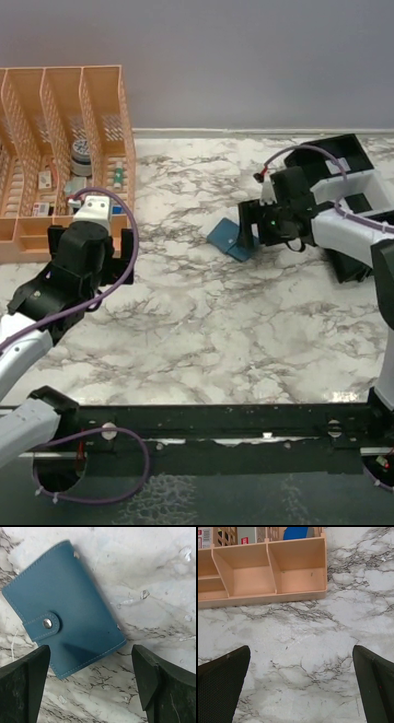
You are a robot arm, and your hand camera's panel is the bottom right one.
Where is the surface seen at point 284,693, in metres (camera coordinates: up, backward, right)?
(-0.119, -0.308, -0.020)

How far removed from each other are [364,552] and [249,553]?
207 millimetres

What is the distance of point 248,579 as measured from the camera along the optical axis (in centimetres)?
31.7

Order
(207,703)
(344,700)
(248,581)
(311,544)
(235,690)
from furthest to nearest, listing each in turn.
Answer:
(248,581)
(344,700)
(311,544)
(235,690)
(207,703)

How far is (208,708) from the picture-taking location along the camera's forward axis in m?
0.09

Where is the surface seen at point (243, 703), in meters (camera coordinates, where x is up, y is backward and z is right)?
(-0.137, -0.315, -0.091)

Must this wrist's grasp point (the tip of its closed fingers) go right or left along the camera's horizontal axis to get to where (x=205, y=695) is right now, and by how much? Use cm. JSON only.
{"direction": "left", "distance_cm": 4.8}

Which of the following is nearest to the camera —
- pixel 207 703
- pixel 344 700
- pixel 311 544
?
pixel 207 703

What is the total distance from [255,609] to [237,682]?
0.739 feet

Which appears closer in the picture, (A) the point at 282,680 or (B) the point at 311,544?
(B) the point at 311,544

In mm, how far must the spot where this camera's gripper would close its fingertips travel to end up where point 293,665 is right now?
172

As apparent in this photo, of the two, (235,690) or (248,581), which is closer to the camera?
(235,690)

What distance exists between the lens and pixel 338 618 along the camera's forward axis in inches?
12.32

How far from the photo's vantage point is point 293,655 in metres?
0.32

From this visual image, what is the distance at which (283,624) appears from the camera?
325 mm

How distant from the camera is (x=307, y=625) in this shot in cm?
31.9

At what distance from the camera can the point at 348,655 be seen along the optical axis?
11.88 inches

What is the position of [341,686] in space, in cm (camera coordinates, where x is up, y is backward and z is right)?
(-10.5, -29.6, 7.8)

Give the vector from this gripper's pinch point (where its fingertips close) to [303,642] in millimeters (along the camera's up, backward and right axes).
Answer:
(-11, -167, 10)

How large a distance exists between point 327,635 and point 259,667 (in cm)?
13.3

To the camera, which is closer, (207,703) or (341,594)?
(207,703)

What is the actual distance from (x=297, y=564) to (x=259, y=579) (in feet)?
0.23

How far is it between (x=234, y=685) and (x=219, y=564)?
217 millimetres

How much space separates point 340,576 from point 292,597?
100mm

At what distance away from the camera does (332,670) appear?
30.2cm

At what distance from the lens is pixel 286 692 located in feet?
1.01

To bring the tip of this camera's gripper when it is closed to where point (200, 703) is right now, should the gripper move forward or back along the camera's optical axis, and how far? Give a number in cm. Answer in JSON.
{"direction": "back", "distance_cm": 6.5}
